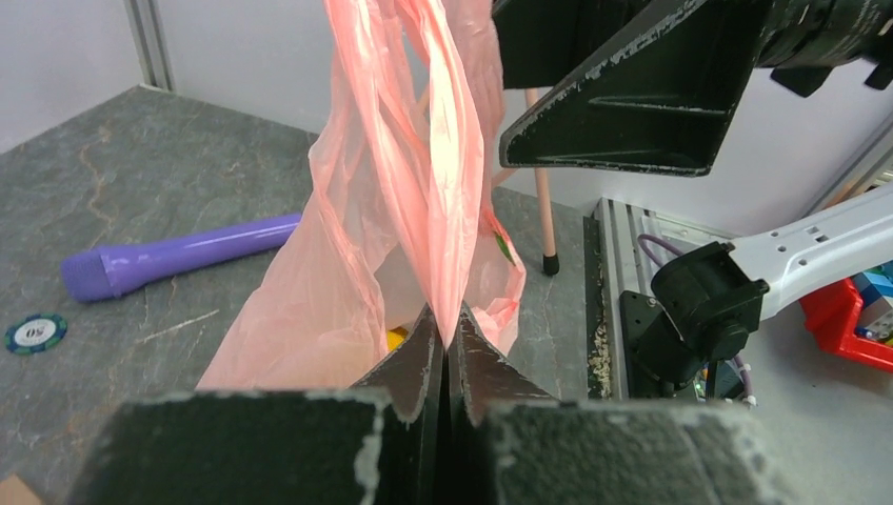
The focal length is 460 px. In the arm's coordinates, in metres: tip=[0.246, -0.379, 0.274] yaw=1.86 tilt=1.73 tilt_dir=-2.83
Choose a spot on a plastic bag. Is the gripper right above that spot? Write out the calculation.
Plastic bag: pixel (385, 255)
Spot straight below the gripper: (447, 310)
Error right in the picture ~ -0.022 m
Error up in the picture ~ 0.030 m
Picture right, in the arm's axes = (cos(yaw), sin(yaw)) = (cos(1.86), sin(1.86)) = (-0.285, 0.958)
Picture up, in the arm's axes = (-sin(yaw), cos(yaw)) = (-0.958, -0.285)
Move = error right * picture right + error up * picture up = -0.022 * (-0.285, 0.958) + 0.030 * (-0.958, -0.285) = (-0.022, -0.030) m
Target = tip + move = (0.246, -0.379) + (-0.022, -0.030) = (0.224, -0.409) m
Distance to move = sqrt((-0.022)**2 + (-0.030)**2) = 0.037 m
Lined up (within 0.02 m)? 0.037 >= 0.02, so no
